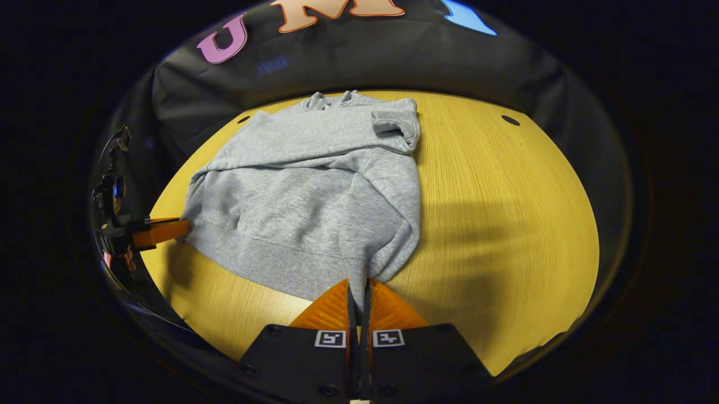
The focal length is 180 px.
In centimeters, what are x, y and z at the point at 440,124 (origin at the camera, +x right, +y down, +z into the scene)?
(14.9, -17.4, 28.0)

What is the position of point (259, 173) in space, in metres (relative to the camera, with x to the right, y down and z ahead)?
(-0.149, -0.057, 0.233)

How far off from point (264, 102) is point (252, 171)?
1.679 ft

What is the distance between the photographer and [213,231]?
0.594 feet

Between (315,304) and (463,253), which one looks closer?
(315,304)

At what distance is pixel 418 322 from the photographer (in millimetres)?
75

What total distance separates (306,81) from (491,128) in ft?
1.800

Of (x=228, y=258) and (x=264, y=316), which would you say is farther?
(x=228, y=258)

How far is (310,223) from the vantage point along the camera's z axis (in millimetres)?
175

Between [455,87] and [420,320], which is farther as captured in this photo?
[455,87]

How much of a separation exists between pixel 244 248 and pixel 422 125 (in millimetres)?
342

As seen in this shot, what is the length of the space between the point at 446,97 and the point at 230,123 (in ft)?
2.471

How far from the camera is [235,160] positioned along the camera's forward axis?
0.819 feet

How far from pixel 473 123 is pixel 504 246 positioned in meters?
0.293

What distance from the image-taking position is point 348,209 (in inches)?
6.54

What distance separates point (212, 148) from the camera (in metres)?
0.388

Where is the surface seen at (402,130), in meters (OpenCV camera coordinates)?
(0.050, -0.103, 0.193)

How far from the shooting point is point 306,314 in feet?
0.280

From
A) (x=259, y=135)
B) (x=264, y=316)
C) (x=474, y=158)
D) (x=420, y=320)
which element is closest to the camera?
(x=420, y=320)

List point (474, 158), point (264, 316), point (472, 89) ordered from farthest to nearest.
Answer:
point (472, 89)
point (474, 158)
point (264, 316)

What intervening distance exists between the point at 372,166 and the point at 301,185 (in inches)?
3.35

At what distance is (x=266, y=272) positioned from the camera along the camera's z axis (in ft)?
0.495

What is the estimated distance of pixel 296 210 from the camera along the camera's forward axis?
0.182 meters
